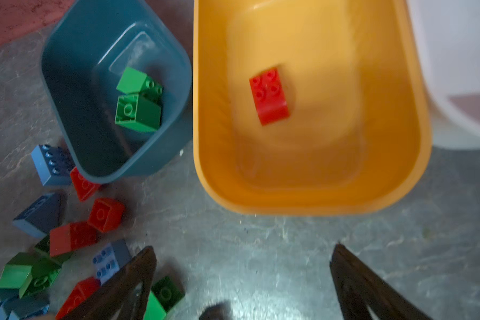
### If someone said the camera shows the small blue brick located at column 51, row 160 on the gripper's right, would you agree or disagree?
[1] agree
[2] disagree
2

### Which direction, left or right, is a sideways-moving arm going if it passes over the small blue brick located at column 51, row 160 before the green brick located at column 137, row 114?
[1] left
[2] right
2

